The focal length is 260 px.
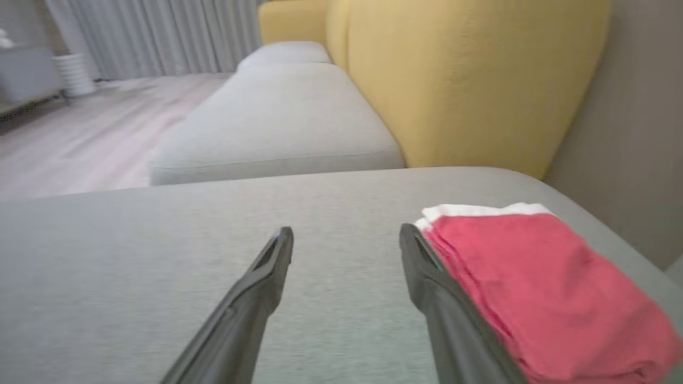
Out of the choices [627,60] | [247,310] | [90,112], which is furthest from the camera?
[90,112]

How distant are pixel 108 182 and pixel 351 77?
1232mm

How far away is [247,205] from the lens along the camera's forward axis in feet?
1.087

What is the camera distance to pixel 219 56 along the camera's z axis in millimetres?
3110

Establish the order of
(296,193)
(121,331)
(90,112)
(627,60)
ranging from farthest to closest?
(90,112) > (627,60) > (296,193) > (121,331)

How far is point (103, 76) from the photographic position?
3007 mm

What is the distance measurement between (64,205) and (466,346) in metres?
0.510

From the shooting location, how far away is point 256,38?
3.061 metres

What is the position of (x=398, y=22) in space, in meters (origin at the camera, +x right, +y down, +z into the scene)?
(0.136, -0.462, 0.623)

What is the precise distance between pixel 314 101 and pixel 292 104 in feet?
0.233

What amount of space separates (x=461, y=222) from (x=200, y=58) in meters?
3.854

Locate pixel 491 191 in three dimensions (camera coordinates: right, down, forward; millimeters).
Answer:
(215, -32, 375)

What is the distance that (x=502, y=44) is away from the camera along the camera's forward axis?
1.354 feet

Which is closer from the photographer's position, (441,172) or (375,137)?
(441,172)

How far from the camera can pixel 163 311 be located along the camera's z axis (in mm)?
211

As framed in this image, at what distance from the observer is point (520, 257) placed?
0.669ft

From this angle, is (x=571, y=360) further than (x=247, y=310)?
Yes

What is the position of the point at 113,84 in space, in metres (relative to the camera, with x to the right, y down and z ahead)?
(-2.538, -1.439, 2.819)

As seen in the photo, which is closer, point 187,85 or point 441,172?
point 441,172

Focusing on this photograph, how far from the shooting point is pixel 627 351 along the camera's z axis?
6.40 inches

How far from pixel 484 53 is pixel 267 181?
407 mm

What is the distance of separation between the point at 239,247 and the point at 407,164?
465 millimetres

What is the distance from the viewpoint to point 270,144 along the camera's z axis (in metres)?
0.559
